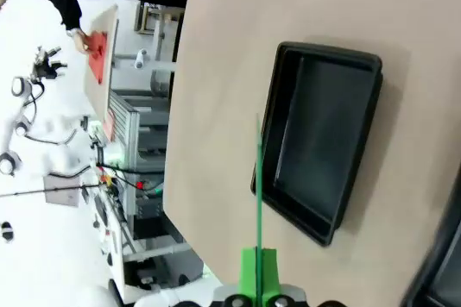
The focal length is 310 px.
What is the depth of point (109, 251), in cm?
199.1
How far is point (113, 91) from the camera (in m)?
1.994
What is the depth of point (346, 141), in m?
0.305
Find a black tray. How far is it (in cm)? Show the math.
Location: (325, 88)
Edges: (297, 227), (333, 47)
Apparent size = sqrt((333 - 297)**2 + (227 - 47)**2) = 184 px
True size ~ 19.0 cm
Distance from the camera = focal length * true size / apparent size = 310 * 19.0 / 184 = 32.0 cm
